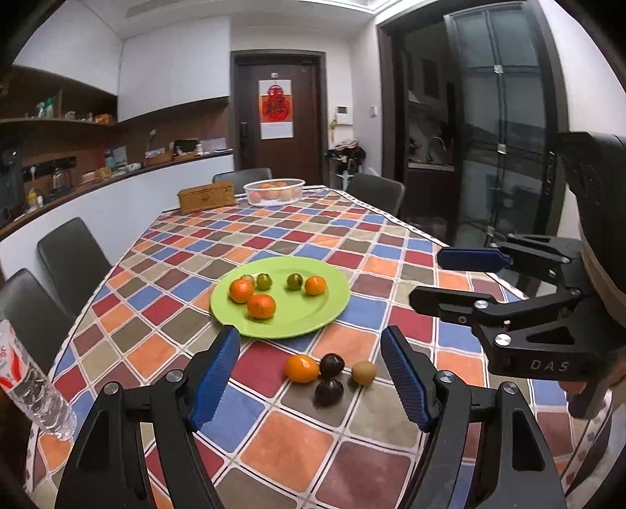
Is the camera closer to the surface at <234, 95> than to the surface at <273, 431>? no
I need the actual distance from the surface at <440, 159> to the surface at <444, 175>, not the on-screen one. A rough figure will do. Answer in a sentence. The real-world distance between the surface at <440, 159> and the surface at <444, 175> is approximately 0.7 m.
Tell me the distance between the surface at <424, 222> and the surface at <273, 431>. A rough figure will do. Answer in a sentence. The Euclidean distance from the surface at <424, 222> to the surface at <273, 431> measures 2.4 m.
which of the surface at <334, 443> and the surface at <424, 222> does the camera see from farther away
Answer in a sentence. When the surface at <334, 443> and the surface at <424, 222> are compared by camera distance, the farther is the surface at <424, 222>.
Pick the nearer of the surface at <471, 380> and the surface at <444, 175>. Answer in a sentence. Measured from the camera, the closer of the surface at <471, 380> and the surface at <444, 175> is the surface at <471, 380>.
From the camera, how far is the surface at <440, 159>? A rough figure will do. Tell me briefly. The depth at the surface at <440, 159> is 2.6 m.
